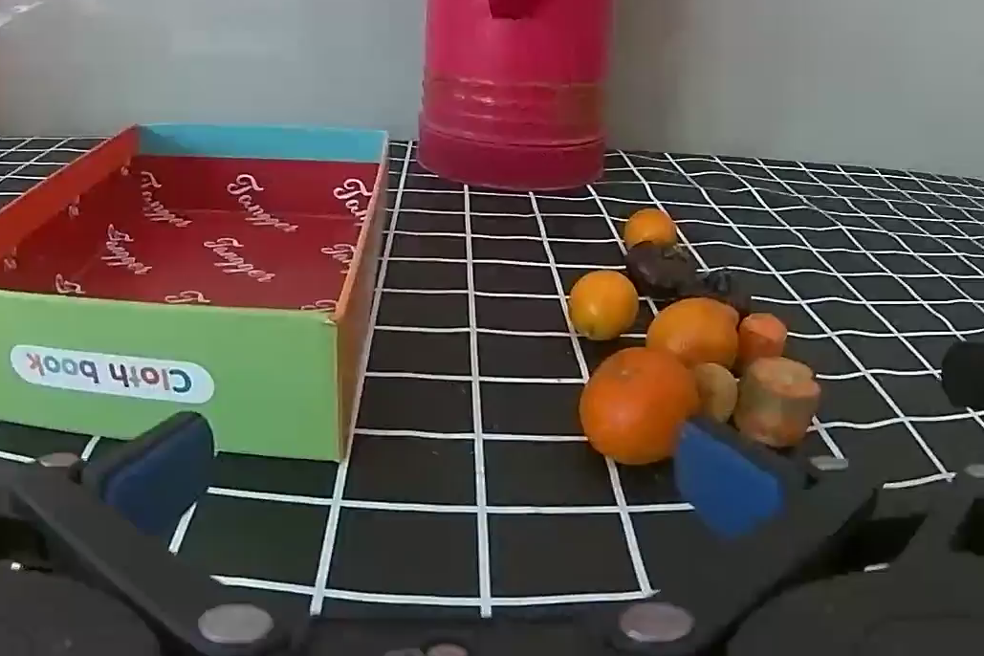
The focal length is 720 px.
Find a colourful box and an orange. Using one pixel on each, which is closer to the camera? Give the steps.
Colourful box: pixel (197, 269), depth ≈ 37.0 cm
Orange: pixel (638, 398), depth ≈ 23.1 cm
Compare the depths: 23.1 < 37.0
Answer: orange
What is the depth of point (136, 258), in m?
0.38
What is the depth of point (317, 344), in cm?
21.6
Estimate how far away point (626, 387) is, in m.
0.23
